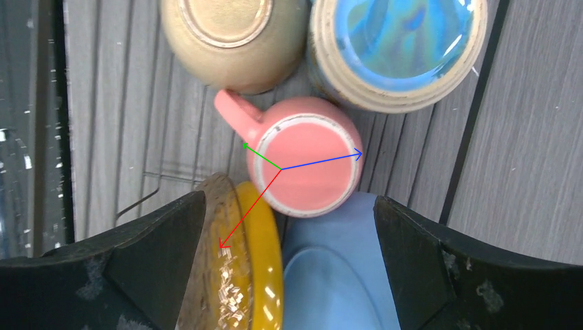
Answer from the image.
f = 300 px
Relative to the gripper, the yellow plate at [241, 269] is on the left.
